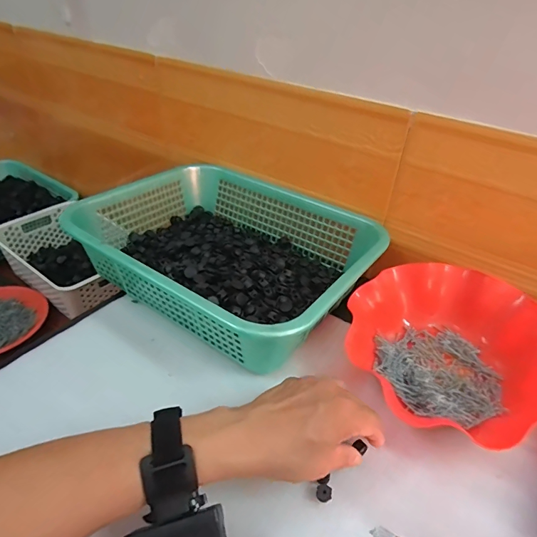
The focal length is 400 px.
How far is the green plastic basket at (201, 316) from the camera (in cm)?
56.9
